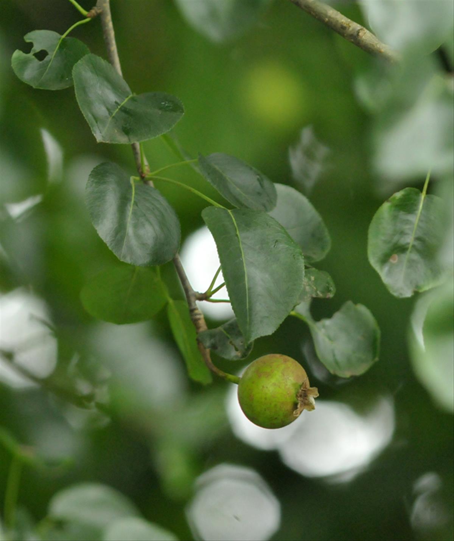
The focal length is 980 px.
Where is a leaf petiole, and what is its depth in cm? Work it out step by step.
Pixel: (187, 188)
Endpoints: (148, 174), (226, 209)
Span in the image = √((226 - 148)² + (209 - 174)²) = 85 px
True span ≈ 3.5 cm
Depth = focal length · true span / span in the image = 980 · 3.5 / 85 = 40.4 cm
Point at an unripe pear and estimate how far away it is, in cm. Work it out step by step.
Pixel: (275, 391)
Endpoints: (238, 400), (315, 387)
Span in the image = √((315 - 238)² + (400 - 387)²) = 78 px
True span ≈ 3.0 cm
Depth = focal length · true span / span in the image = 980 · 3.0 / 78 = 37.7 cm
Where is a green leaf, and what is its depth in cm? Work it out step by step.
Pixel: (257, 267)
Endpoints: (237, 209), (276, 327)
Span in the image = √((276 - 237)² + (327 - 209)²) = 124 px
True span ≈ 4.6 cm
Depth = focal length · true span / span in the image = 980 · 4.6 / 124 = 36.4 cm
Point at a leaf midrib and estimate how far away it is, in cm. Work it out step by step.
Pixel: (243, 267)
Endpoints: (230, 211), (247, 334)
Span in the image = √((247 - 230)² + (334 - 211)²) = 124 px
True span ≈ 4.7 cm
Depth = focal length · true span / span in the image = 980 · 4.7 / 124 = 37.1 cm
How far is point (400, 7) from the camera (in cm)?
32.6
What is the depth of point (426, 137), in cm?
30.7
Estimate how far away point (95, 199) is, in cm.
37.3
